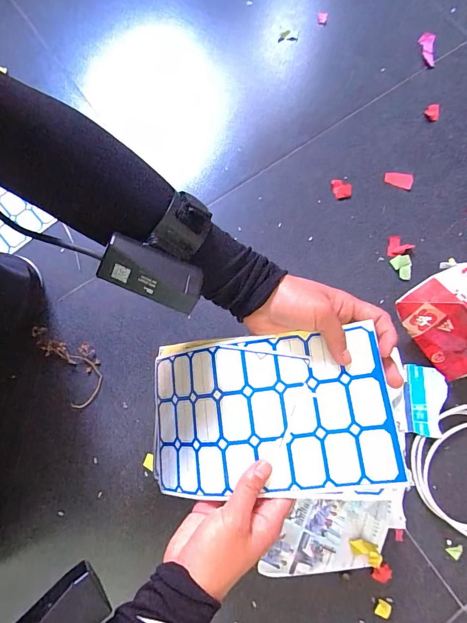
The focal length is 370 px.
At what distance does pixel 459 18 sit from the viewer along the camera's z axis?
0.62 meters

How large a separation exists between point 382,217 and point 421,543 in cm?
42.7

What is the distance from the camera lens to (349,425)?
0.31 metres

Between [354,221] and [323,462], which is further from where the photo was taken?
[354,221]

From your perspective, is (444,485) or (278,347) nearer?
(278,347)

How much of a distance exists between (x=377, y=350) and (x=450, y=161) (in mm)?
421

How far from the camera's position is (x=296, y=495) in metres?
0.30

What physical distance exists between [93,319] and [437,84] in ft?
2.14

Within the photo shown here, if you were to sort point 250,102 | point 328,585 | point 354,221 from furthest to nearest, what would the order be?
point 250,102 > point 354,221 > point 328,585

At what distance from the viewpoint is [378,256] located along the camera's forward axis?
52.5cm

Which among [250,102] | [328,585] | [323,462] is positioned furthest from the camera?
[250,102]

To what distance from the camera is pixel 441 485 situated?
0.45 meters

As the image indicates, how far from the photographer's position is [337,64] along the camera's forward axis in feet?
2.00

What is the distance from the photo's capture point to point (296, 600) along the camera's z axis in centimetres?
42.1

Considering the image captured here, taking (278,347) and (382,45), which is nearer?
(278,347)

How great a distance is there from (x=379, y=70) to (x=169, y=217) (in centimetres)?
54.1

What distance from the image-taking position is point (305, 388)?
31.5 centimetres

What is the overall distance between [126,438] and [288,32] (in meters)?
0.68

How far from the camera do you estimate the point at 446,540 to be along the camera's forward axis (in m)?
0.44

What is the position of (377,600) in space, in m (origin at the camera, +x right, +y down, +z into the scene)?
(0.165, 0.331, 0.422)

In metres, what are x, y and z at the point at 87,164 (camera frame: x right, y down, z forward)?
(-0.102, -0.103, 0.257)

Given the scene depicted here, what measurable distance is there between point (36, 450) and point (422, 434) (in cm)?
48.2

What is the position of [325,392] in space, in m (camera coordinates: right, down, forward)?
(0.078, 0.069, 0.314)
